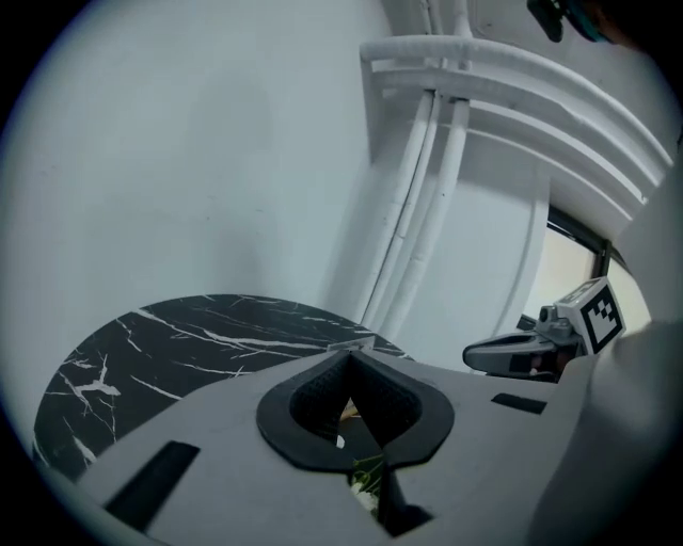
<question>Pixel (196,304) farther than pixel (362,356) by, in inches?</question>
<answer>9.8 inches</answer>
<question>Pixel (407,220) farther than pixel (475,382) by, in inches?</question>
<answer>24.1 inches</answer>
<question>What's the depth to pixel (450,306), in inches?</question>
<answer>29.7 inches</answer>
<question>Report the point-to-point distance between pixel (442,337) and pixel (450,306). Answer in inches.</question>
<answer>7.1 inches</answer>
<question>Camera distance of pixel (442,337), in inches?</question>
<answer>30.3 inches</answer>
